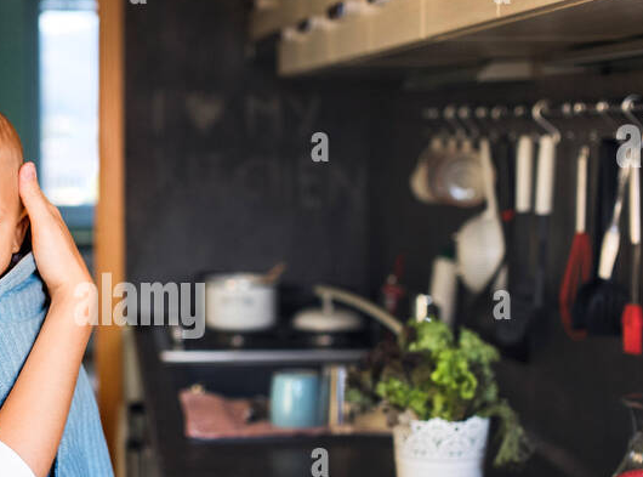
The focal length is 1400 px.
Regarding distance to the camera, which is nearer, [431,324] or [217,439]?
[431,324]

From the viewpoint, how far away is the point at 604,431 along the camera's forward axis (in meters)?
2.18

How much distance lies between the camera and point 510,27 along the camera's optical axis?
1.60 metres

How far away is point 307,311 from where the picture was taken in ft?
11.7

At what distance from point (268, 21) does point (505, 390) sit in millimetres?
1121

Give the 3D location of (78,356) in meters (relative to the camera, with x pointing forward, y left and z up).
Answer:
(1.18, 0.21, -0.10)

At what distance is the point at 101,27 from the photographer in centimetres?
403

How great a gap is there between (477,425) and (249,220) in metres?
2.18

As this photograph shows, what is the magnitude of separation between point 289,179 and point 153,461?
5.19 feet

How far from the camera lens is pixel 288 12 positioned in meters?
3.03

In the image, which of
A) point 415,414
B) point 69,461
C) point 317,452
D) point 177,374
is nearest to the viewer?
point 69,461

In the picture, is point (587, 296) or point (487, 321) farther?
point (487, 321)

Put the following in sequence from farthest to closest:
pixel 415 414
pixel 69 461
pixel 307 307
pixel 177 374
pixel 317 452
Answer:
pixel 307 307 → pixel 177 374 → pixel 317 452 → pixel 415 414 → pixel 69 461

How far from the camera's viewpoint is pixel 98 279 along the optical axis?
4038 mm

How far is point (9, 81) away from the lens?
30.7 ft

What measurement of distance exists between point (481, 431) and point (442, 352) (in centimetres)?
12

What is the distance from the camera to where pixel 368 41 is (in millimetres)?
2164

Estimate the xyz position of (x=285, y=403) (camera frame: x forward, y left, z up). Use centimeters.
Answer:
(270, 7, -32)

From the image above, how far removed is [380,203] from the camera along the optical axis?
3.91m

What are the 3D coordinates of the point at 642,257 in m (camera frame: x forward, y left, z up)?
(2.02, -0.44, -0.03)

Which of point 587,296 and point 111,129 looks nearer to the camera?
point 587,296

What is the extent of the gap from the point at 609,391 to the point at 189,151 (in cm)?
208

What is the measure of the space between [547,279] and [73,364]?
1.42m
